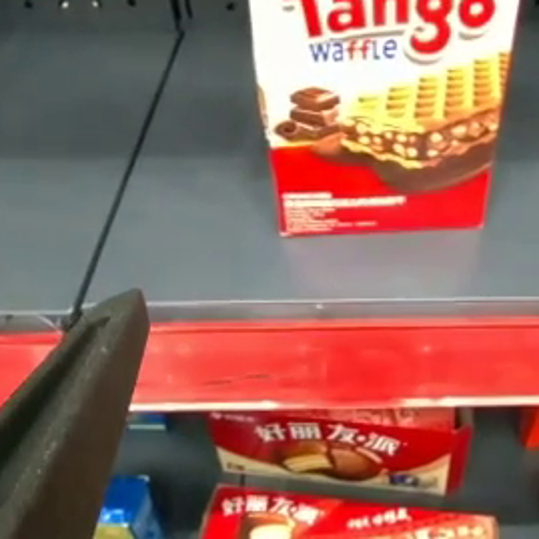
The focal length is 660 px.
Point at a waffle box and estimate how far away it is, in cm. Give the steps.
Pixel: (383, 99)
Edges: (259, 105), (503, 105)
Size in pixels = 503 - 259 = 244 px
True size ≈ 9.6 cm
Depth = focal length * true size / size in pixels = 660 * 9.6 / 244 = 26.0 cm
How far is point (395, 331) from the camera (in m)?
0.270
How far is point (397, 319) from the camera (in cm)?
27.2
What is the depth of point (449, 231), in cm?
30.2
